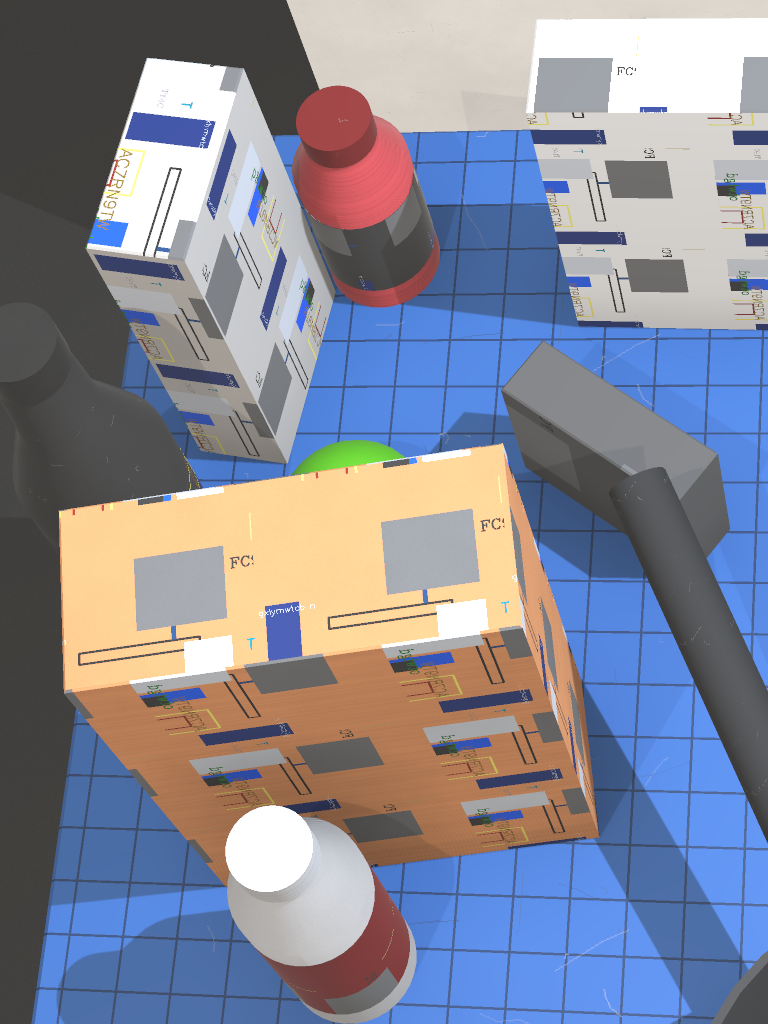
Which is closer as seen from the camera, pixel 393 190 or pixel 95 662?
pixel 95 662

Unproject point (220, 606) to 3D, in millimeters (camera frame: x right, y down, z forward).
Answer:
(-52, 30, 845)

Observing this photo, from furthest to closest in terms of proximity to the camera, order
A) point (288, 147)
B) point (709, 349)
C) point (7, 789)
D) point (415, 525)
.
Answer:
point (7, 789)
point (288, 147)
point (709, 349)
point (415, 525)

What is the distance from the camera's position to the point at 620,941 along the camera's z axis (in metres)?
1.003

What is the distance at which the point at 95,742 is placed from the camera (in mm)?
1075

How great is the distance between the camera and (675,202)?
101.0 cm

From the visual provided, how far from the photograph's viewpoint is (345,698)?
0.867 metres

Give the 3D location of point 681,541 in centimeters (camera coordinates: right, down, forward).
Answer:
(10.4, 1.0, 93.5)

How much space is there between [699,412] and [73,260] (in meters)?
0.957

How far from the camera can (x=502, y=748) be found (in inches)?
36.27

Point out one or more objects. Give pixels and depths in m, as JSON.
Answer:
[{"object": "box", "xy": [334, 657], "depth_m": 0.834}]

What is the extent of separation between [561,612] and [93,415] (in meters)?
0.232

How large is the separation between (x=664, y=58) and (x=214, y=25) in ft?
3.634

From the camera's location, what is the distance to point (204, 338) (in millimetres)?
1014

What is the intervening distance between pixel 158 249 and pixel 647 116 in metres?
0.182

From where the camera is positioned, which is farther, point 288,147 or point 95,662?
point 288,147

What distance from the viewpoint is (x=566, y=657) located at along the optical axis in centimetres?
98.7

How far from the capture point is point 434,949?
1014 mm
